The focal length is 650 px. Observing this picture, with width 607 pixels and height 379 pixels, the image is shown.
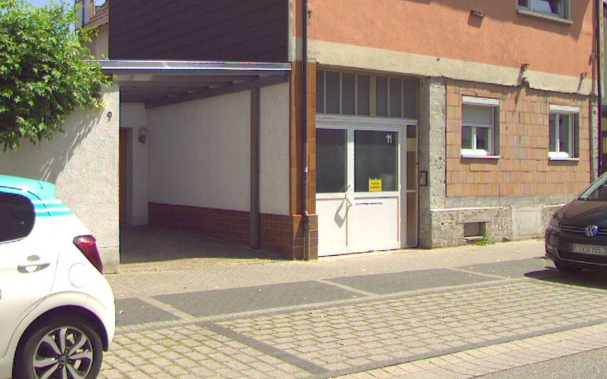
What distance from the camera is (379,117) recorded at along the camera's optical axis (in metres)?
12.7

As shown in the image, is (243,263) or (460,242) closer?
(243,263)

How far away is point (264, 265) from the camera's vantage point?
957 centimetres

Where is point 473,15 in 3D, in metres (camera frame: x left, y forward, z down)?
(-3.43, 14.09, -3.47)

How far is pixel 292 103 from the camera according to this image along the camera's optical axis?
11.0 meters

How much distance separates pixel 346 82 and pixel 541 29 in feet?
19.8

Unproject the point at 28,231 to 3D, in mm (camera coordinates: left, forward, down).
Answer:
(1772, 3960, 268)

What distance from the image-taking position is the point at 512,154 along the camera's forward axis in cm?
1522

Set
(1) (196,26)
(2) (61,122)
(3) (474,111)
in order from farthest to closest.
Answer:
(3) (474,111) → (1) (196,26) → (2) (61,122)

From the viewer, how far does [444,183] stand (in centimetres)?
1370

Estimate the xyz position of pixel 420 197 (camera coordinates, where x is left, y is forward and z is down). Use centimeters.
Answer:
(-224, 1336, 15)

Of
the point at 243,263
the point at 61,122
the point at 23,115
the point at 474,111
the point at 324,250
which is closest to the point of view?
the point at 23,115

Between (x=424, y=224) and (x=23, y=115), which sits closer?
(x=23, y=115)

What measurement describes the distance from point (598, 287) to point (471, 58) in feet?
20.5

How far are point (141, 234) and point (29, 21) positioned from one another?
5073 millimetres

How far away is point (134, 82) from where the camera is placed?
11617 millimetres

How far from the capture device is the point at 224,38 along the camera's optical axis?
39.2ft

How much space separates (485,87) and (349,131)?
3817 mm

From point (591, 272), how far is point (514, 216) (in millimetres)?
5036

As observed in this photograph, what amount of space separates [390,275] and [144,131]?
737 centimetres

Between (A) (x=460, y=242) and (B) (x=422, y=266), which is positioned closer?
(B) (x=422, y=266)

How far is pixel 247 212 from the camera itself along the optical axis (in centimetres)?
1152

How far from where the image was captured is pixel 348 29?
1173 cm
